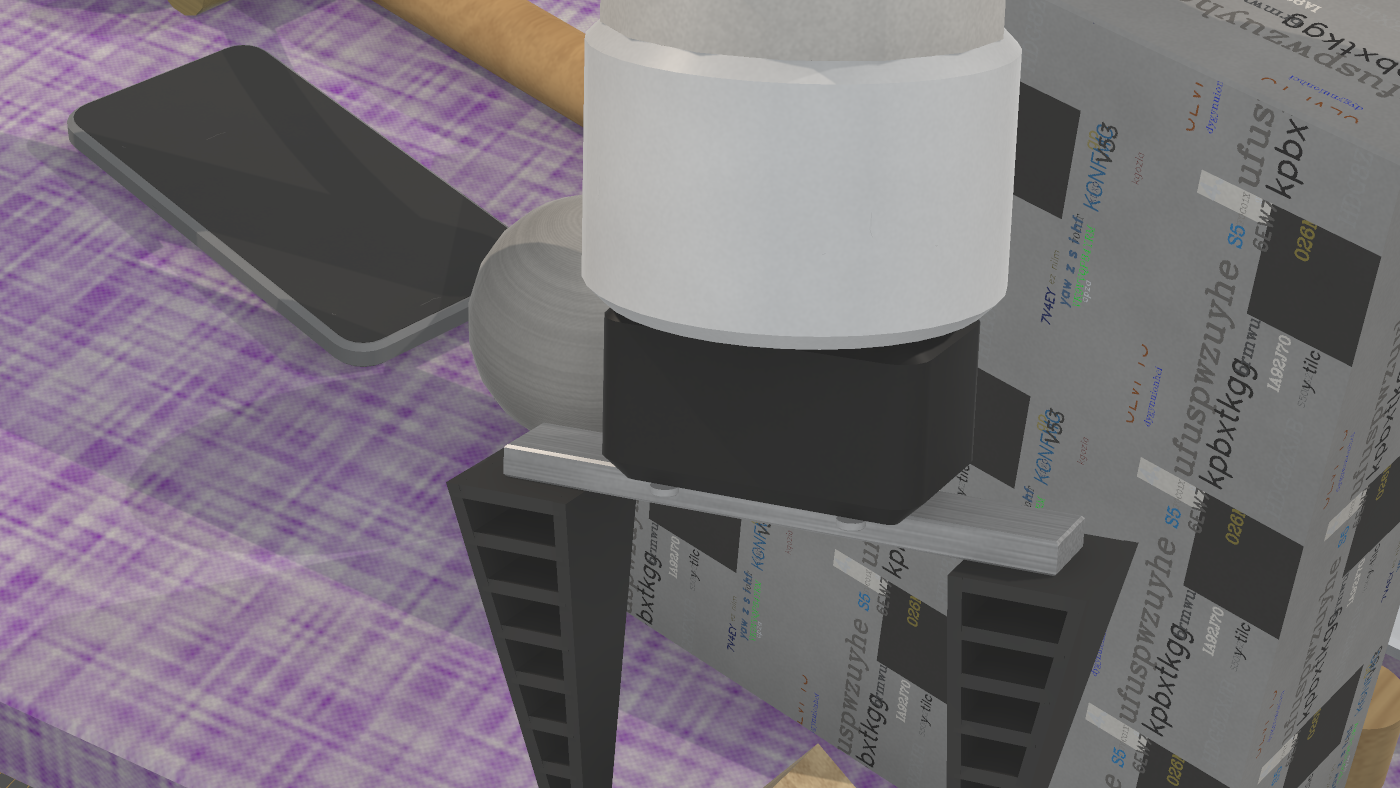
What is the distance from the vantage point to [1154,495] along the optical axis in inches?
21.92

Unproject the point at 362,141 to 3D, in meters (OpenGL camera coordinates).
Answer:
(-0.100, 0.075, -0.834)

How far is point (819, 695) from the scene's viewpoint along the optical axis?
2.165ft

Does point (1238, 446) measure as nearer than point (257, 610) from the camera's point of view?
Yes

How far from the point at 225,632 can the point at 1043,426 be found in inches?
8.81

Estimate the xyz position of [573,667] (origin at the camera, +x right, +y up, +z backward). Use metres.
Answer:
(-0.022, -0.048, -0.496)

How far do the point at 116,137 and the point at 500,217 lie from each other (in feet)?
0.38

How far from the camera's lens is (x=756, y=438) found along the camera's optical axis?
460 millimetres

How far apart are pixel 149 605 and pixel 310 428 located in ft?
0.25

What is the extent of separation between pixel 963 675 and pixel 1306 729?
0.17 metres

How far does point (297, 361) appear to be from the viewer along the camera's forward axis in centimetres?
76.5

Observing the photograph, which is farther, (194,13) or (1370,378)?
(194,13)

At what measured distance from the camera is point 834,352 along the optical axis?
1.479ft

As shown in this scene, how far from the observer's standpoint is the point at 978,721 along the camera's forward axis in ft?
1.53

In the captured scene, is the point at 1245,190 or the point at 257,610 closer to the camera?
the point at 1245,190

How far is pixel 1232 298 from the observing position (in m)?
0.52

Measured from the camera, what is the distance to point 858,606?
2.083 ft
